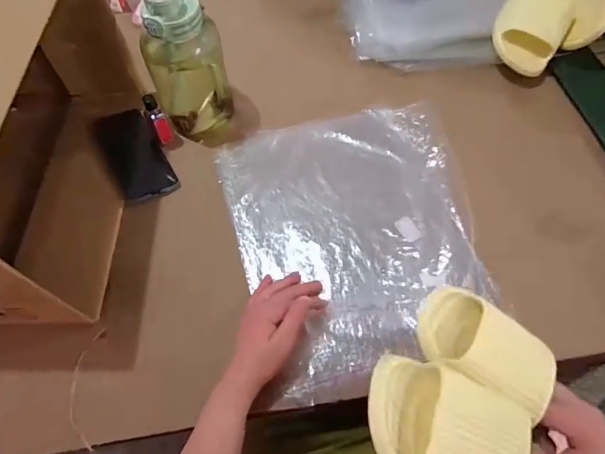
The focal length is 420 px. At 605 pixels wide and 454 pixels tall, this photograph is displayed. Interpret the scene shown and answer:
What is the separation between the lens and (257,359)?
46.0cm

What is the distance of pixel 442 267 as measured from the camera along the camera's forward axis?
1.802ft

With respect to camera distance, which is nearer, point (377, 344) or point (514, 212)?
point (377, 344)

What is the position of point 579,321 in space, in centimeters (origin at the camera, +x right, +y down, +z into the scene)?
(42.8, 14.7, 65.3)

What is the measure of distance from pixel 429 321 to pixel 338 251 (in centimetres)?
19.8

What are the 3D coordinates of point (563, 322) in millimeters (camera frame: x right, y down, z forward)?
(415, 152, 671)

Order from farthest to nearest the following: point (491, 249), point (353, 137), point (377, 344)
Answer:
1. point (491, 249)
2. point (353, 137)
3. point (377, 344)

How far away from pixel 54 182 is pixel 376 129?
48.9cm

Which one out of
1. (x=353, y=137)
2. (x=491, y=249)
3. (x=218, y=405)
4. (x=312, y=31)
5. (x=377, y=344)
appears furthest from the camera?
(x=312, y=31)

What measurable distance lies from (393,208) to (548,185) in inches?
11.01

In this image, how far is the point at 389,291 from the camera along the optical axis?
54.9 centimetres

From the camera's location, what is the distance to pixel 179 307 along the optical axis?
21.80 inches

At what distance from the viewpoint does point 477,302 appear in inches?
17.05

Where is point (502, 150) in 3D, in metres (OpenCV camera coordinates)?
(0.354, -0.134, 0.743)

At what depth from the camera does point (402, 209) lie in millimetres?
606

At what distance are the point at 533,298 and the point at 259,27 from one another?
0.93 metres

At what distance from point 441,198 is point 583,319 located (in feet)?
0.98

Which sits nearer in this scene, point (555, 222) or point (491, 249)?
point (555, 222)

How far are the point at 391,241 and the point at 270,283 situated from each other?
0.18 m

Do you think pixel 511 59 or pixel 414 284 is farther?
pixel 511 59

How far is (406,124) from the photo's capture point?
0.68m

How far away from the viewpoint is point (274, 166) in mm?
644

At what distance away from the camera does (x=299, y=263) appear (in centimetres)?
57.1
